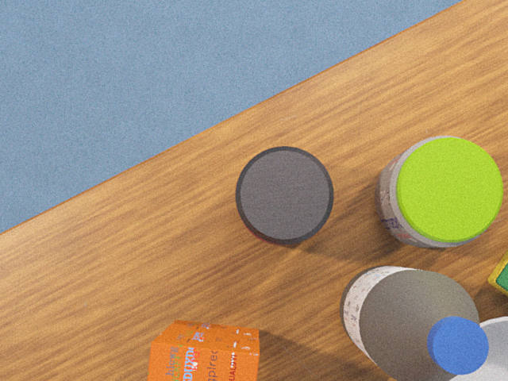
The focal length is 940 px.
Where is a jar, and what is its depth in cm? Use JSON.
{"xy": [439, 193], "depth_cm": 69.2}
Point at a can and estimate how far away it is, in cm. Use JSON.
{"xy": [284, 195], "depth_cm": 69.9}
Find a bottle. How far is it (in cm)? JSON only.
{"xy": [413, 323], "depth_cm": 56.7}
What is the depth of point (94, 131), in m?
1.663
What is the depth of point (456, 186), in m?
0.692
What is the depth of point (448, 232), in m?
0.690
